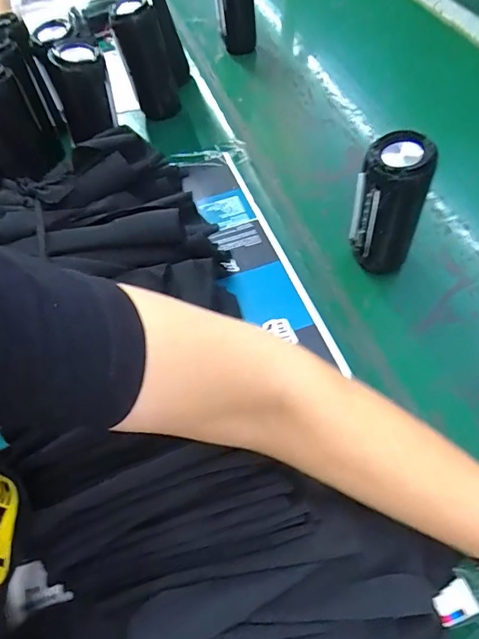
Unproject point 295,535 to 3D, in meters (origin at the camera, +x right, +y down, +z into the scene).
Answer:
(0.036, 0.139, 0.284)

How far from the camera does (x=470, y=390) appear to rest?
0.41 meters

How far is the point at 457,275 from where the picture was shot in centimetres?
47.9

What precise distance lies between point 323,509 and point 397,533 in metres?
0.05

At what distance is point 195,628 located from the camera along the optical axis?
0.26 meters

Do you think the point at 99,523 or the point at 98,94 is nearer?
the point at 99,523

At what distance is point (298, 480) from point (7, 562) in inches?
6.87

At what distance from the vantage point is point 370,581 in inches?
10.57

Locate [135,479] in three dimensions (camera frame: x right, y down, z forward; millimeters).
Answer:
(-68, 105, 289)

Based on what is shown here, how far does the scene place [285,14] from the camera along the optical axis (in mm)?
1208

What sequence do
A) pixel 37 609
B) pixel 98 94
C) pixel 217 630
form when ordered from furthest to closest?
pixel 98 94 > pixel 37 609 > pixel 217 630

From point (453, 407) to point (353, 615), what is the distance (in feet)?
0.70

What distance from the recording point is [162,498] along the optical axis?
0.29 m

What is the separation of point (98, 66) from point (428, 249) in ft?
1.38

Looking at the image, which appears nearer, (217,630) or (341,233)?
(217,630)

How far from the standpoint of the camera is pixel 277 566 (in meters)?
0.28

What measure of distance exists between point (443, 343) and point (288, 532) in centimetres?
25.1

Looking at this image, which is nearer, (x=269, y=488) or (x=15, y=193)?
(x=269, y=488)

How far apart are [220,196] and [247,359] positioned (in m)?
0.36

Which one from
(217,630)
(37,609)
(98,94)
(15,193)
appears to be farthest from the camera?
(98,94)

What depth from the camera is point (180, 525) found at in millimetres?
287

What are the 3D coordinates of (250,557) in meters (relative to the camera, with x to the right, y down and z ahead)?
(0.007, 0.151, 0.279)

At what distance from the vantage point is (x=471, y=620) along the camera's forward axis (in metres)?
0.30
